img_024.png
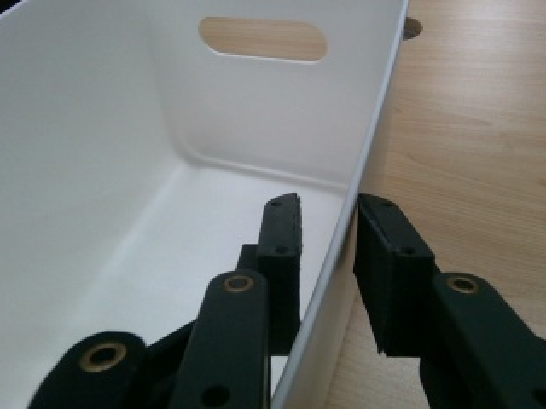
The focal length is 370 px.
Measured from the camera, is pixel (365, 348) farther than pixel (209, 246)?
no

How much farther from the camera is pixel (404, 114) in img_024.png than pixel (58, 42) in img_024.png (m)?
0.101 m

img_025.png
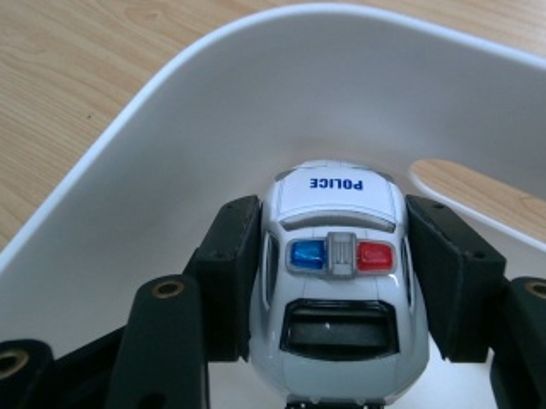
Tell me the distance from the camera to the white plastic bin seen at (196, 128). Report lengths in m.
0.087 m

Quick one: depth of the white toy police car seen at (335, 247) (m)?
0.077 m

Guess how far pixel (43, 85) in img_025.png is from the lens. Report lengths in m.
0.277 m

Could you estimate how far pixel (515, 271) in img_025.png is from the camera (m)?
0.183 m

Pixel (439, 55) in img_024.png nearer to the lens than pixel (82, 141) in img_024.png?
no

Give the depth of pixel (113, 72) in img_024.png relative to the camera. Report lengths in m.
0.239 m

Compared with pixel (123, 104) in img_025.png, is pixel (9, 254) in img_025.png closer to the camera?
yes

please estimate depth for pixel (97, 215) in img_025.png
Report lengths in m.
0.077 m

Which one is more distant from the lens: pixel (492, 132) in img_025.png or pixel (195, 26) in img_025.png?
pixel (195, 26) in img_025.png

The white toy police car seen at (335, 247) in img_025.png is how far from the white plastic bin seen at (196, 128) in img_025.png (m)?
0.042 m

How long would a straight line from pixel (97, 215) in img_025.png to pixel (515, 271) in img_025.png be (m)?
0.196 m

